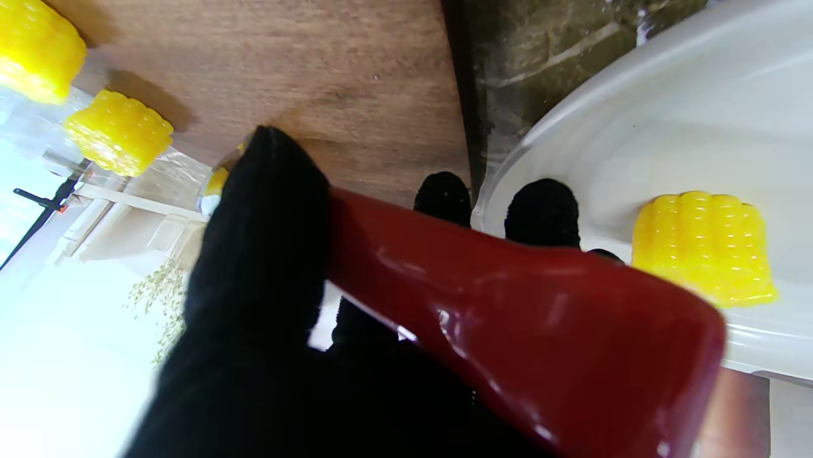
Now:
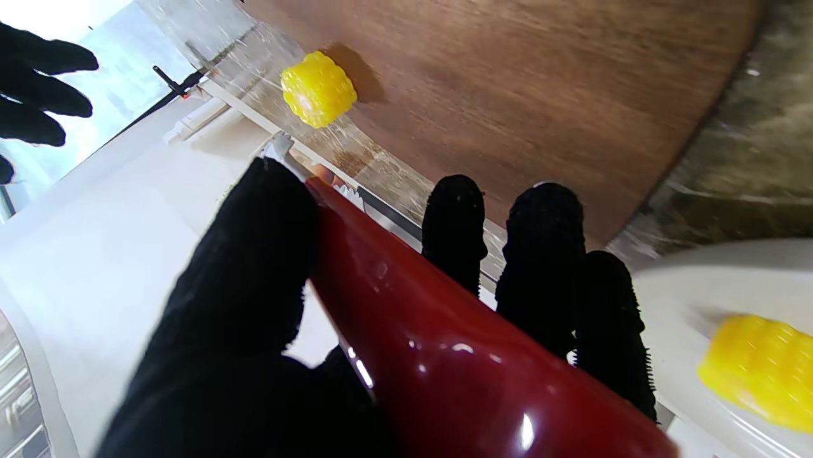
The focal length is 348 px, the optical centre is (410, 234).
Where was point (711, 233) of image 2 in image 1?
hidden
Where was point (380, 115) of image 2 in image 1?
[207, 139]
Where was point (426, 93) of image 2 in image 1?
[217, 88]
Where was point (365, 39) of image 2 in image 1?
[123, 50]
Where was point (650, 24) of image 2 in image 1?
out of view
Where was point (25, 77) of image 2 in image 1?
out of view
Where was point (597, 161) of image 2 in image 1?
[396, 83]
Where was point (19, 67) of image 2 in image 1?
out of view
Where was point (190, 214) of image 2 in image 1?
[99, 331]
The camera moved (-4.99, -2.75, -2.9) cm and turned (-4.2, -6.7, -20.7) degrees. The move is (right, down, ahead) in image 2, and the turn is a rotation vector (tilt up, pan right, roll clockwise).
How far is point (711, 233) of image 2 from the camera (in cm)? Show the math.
Same point in image 1: hidden, so can't triangulate
Estimated depth ≈ 15.2 cm
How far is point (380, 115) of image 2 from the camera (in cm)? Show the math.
Same point in image 1: (207, 139)
Lens distortion: small
Without the rotation = (207, 139) rotated by (4.2, 6.7, 20.7) degrees = (301, 60)
Shift in x = 301 - 380 = -79 px
Pixels from centre = 301 - 410 = -109 px
Depth = (focal length × move right - pixels from centre × move ahead) / shift = (348 × (-4.99) - (-109) × (-2.9)) / (-79) = (-1736.52 - 316.1) / (-79) = -2052.62 / (-79) = 26.0 cm
